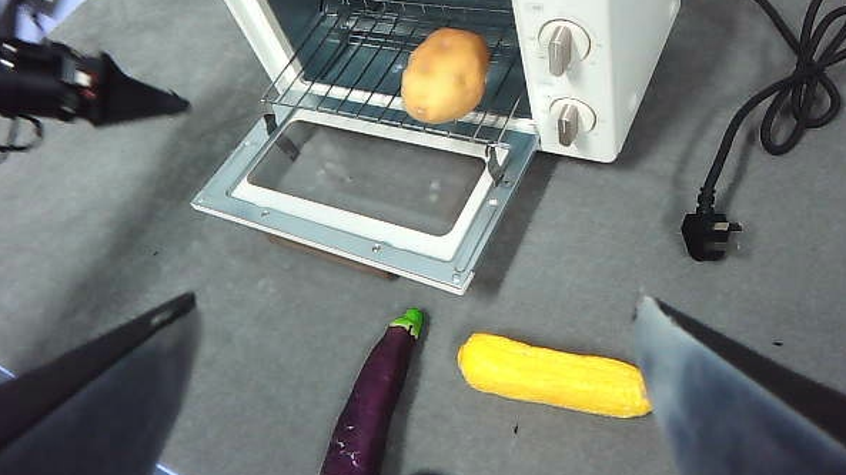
<question>How far in front of the end effector tip, along its axis, is the bumpy yellow vegetable located at [510, 368]?
a: 112 millimetres
b: 52 millimetres
c: 242 millimetres</question>
<answer>c</answer>
<question>Left or right: where is the potato located at [442, 83] relative to the jaws?
a: right
b: left</question>
<answer>a</answer>
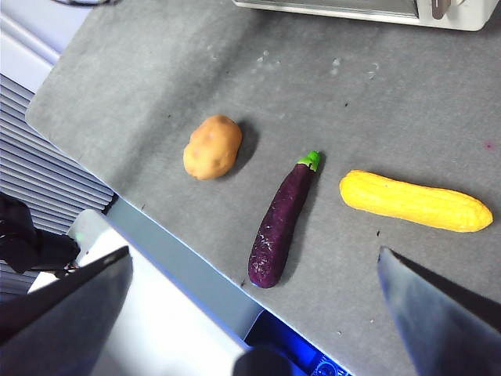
<question>How far in front of the end effector tip, along its axis, is the bumpy yellow vegetable located at [439, 207]?
a: 84 millimetres
b: 43 millimetres
c: 164 millimetres
d: 22 millimetres</question>
<answer>c</answer>
<question>Left or right: where is the bumpy yellow vegetable located at [439, 207] relative to the jaws?
a: left
b: right</question>
<answer>b</answer>
